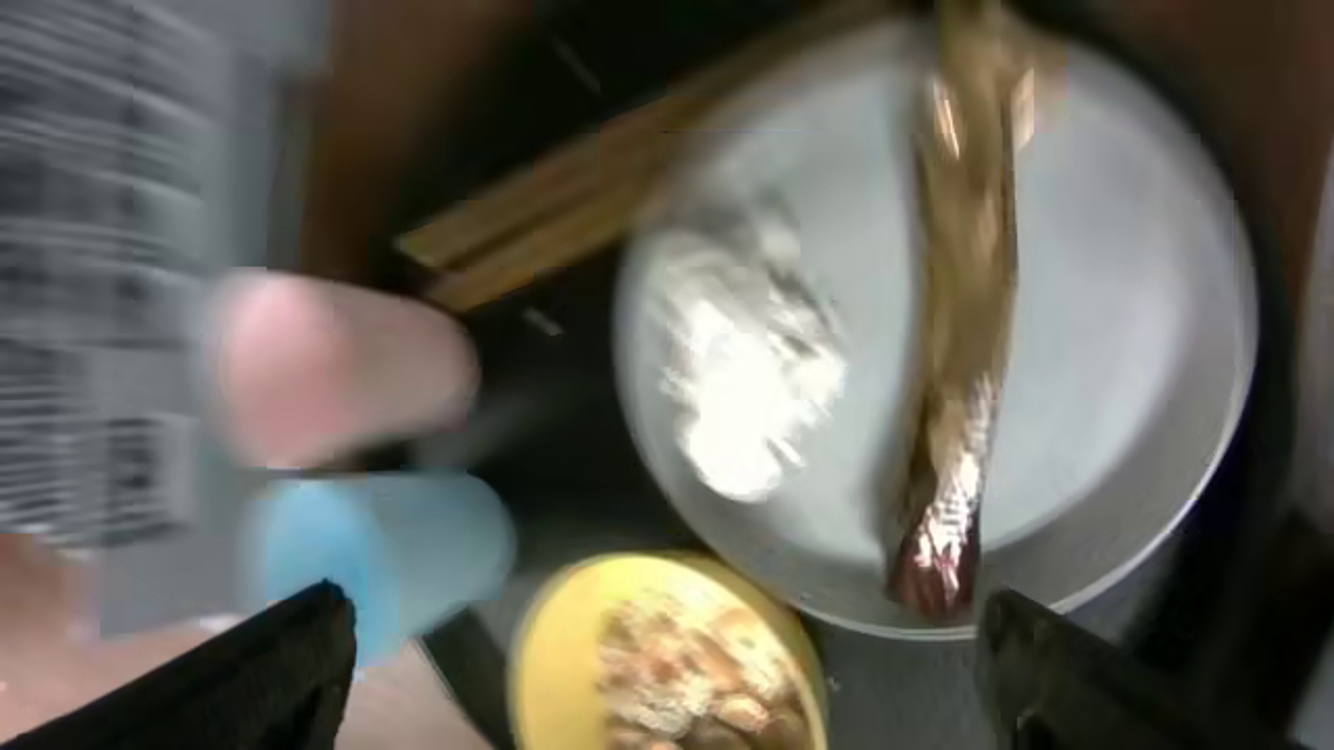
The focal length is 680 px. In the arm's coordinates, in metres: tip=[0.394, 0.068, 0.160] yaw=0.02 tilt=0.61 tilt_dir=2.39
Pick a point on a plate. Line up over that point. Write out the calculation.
Plate: at (1128, 313)
Going straight down, the gripper lands at: (872, 462)
Offset right in the image ≈ 0.076 m
Offset up in the image ≈ 0.051 m
Image right, in the arm's axes = (cos(yaw), sin(yaw)) = (cos(0.02), sin(0.02)) = (1.000, 0.020)
Image up, in the arm's axes = (-sin(yaw), cos(yaw)) = (-0.020, 1.000)
Move = offset right · image right + offset up · image up = 0.076 · (1.000, 0.020) + 0.051 · (-0.020, 1.000) = (0.075, 0.053) m
Target = tip + move = (0.394, 0.068) + (0.075, 0.053) = (0.469, 0.121) m
Distance to move = √(0.075² + 0.053²) = 0.092 m
Lined up before the move (within 0.02 m)? 0.092 ≥ 0.02, so no
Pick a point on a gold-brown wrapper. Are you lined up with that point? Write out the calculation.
Gold-brown wrapper: at (959, 292)
Going straight down, the gripper lands at: (872, 462)
Offset right in the image ≈ 0.028 m
Offset up in the image ≈ 0.059 m
Image right, in the arm's axes = (cos(yaw), sin(yaw)) = (cos(0.02), sin(0.02)) = (1.000, 0.020)
Image up, in the arm's axes = (-sin(yaw), cos(yaw)) = (-0.020, 1.000)
Move = offset right · image right + offset up · image up = 0.028 · (1.000, 0.020) + 0.059 · (-0.020, 1.000) = (0.027, 0.060) m
Target = tip + move = (0.394, 0.068) + (0.027, 0.060) = (0.421, 0.128) m
Distance to move = √(0.027² + 0.060²) = 0.066 m
Lined up (within 0.02 m)? 0.066 ≥ 0.02, so no
